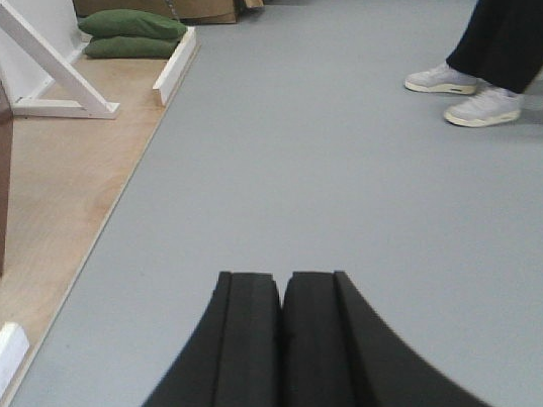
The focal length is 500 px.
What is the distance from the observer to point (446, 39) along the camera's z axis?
8.096ft

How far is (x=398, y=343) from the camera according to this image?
0.11 meters

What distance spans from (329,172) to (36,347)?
96.4cm

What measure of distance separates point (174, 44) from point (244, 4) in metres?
0.77

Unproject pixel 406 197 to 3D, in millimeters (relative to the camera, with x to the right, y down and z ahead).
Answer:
(417, -19, 1537)

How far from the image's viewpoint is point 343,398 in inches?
4.02

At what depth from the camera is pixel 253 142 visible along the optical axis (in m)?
1.79

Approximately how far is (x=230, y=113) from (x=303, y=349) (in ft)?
6.22

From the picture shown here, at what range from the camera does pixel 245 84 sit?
7.057 feet

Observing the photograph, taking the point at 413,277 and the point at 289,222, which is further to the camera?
the point at 289,222

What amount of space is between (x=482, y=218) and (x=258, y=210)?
0.66 metres

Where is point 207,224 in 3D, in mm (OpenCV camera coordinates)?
(-185, 61, 1465)

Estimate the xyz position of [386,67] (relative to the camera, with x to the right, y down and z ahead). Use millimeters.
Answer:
(526, -624, 2249)

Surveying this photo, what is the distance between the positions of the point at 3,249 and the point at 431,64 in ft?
6.13

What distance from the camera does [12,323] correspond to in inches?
43.36

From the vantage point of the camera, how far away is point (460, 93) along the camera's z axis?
205.1cm

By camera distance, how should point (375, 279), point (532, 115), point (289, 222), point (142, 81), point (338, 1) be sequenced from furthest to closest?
point (338, 1)
point (142, 81)
point (532, 115)
point (289, 222)
point (375, 279)

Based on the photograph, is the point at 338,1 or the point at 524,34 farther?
the point at 338,1

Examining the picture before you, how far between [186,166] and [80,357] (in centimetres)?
73.6

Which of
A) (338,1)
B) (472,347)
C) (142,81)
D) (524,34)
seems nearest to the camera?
(472,347)

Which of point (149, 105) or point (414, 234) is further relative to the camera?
point (149, 105)

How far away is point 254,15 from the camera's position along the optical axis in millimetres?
2815

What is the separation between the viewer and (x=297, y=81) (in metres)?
2.16
